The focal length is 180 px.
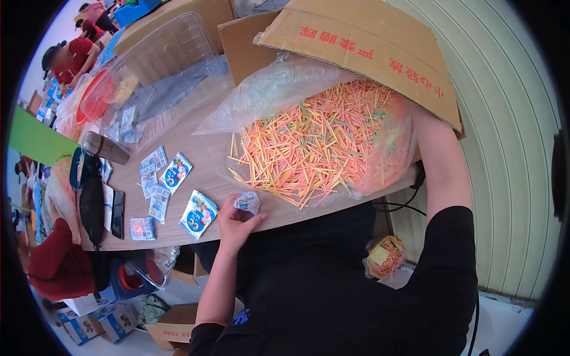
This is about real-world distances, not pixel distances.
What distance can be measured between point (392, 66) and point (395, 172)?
0.976 ft

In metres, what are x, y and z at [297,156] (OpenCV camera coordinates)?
(0.026, -0.046, 0.438)

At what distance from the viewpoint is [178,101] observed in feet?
1.554

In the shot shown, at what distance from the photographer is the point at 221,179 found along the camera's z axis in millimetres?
433

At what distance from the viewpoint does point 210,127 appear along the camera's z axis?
36.1 centimetres

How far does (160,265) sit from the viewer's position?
0.719m

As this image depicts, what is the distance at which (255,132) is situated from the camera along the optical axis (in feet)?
1.445

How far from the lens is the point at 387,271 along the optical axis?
2.874ft

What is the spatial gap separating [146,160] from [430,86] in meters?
0.739

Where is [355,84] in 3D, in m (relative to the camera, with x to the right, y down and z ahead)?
(0.194, -0.259, 0.443)

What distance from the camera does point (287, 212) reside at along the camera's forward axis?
43.4cm

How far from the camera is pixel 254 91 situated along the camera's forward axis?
32.9 centimetres

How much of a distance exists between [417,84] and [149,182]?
0.691 meters

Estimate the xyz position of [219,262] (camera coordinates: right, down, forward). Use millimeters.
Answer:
(-152, 195, 359)

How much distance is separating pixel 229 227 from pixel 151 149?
0.363 m

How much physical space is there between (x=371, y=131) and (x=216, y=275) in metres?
0.527

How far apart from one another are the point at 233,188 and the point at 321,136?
0.823 ft

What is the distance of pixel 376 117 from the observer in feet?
1.446
